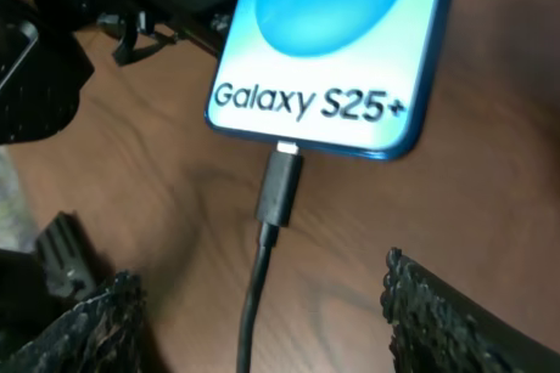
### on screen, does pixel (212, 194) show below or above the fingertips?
above

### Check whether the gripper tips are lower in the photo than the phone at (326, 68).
yes

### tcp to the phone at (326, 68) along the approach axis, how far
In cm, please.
around 5 cm

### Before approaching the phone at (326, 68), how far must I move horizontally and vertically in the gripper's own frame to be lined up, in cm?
right by 2 cm / up by 5 cm

